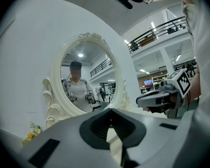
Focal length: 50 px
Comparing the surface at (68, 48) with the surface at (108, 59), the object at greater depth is the surface at (108, 59).
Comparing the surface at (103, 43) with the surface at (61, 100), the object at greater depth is the surface at (103, 43).
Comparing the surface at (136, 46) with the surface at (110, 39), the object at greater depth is the surface at (136, 46).
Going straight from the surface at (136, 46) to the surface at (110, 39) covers 2929 millimeters.
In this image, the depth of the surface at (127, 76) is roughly 605 millimeters.
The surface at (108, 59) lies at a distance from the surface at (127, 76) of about 297 millimeters.
